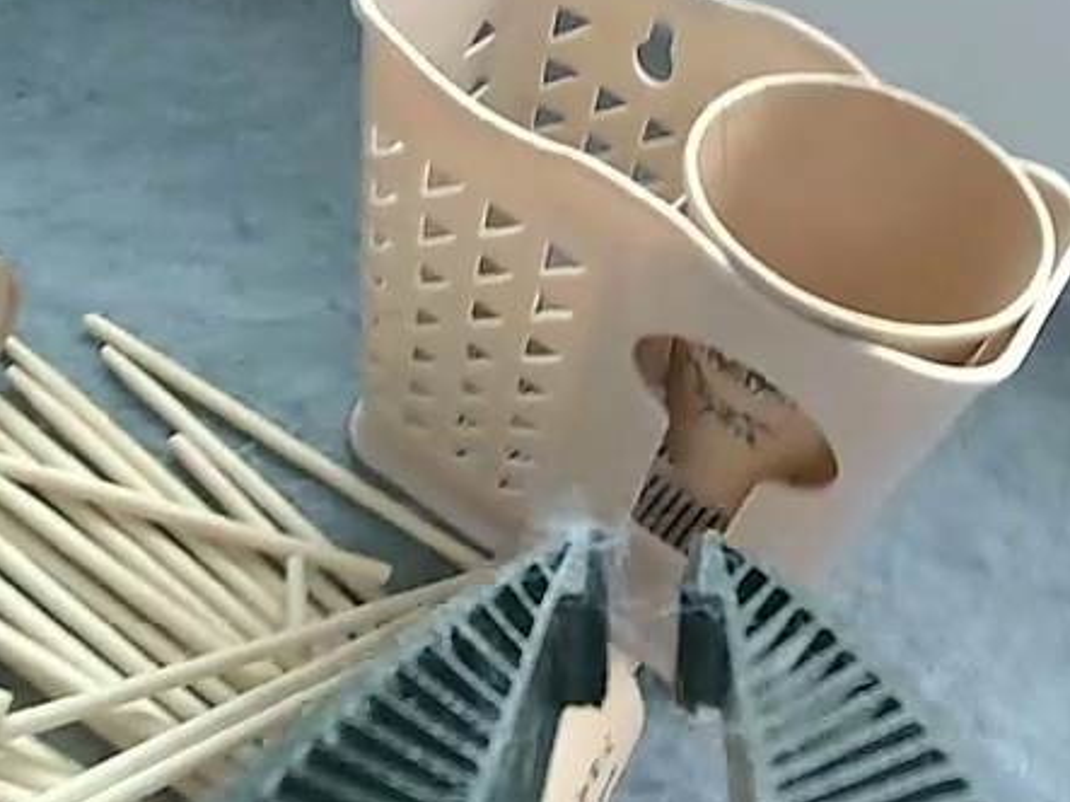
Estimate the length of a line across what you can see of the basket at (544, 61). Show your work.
Physical size: about 13.5 cm
Edge pixels: (363, 125), (918, 458)
Apparent size = sqrt((918 - 363)^2 + (458 - 125)^2) = 647 px
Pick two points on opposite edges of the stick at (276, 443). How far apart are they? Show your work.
Physical size: about 13.8 cm
Edge pixels: (90, 332), (478, 564)
Apparent size = sqrt((478 - 90)^2 + (564 - 332)^2) = 452 px
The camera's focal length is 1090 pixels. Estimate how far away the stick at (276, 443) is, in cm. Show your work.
Distance from the camera = focal length * physical size / apparent size = 1090 * 13.8 / 452 = 33.3 cm
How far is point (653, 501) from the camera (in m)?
0.271
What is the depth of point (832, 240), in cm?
26.3
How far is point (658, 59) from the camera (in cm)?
49.3
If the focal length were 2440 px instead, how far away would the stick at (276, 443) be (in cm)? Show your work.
Distance from the camera = focal length * physical size / apparent size = 2440 * 13.8 / 452 = 74.5 cm
